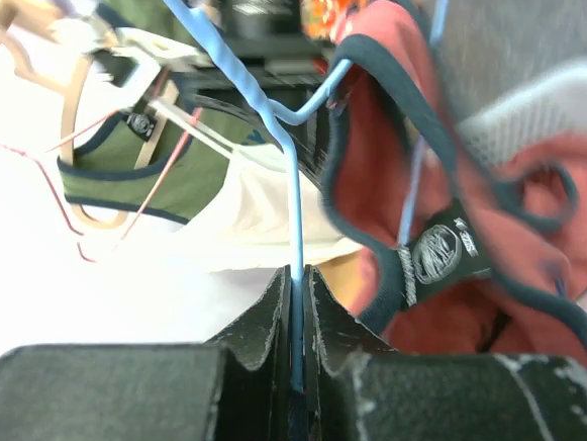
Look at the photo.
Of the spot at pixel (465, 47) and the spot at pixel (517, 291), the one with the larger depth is the spot at pixel (465, 47).
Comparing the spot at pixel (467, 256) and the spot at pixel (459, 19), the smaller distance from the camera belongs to the spot at pixel (467, 256).
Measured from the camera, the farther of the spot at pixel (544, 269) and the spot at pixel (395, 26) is the spot at pixel (544, 269).
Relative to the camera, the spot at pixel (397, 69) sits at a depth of 0.179 metres.
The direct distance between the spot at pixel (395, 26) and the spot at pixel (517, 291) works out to 0.149 metres.
